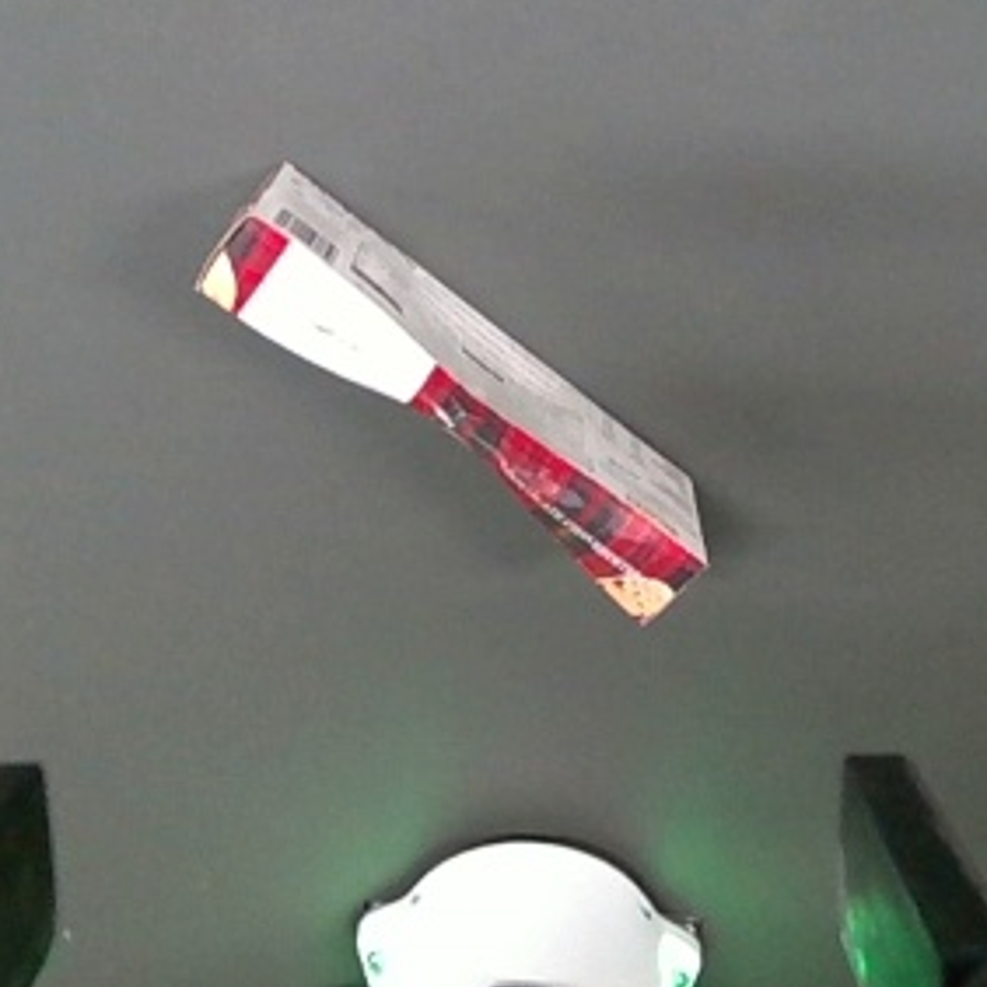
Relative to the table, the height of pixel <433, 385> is 85 mm.
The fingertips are 435 mm off the table.
